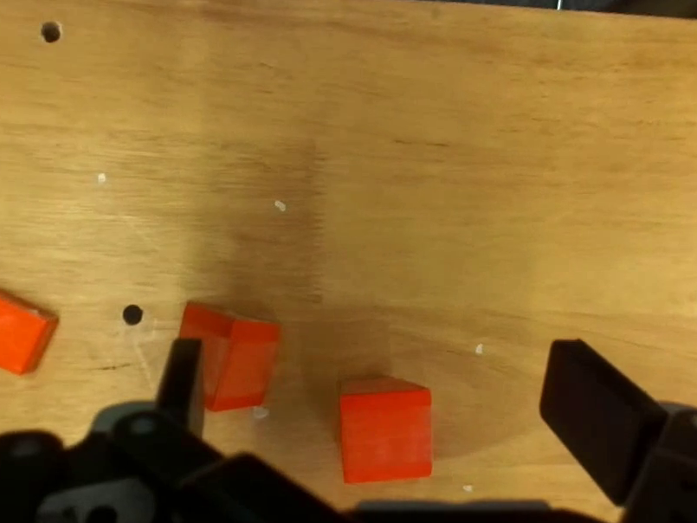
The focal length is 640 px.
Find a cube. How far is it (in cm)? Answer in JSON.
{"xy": [385, 403], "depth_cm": 27.2}
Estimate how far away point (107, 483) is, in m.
0.110
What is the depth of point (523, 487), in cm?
31.6
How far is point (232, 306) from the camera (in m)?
0.300
